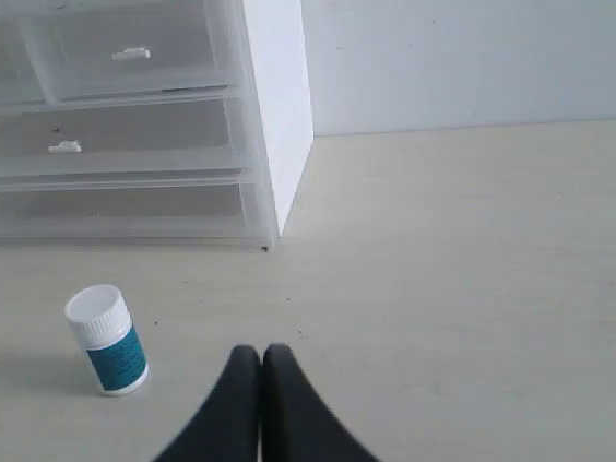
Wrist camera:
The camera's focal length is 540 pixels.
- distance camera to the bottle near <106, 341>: 0.344 m
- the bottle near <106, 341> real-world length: 0.077 m
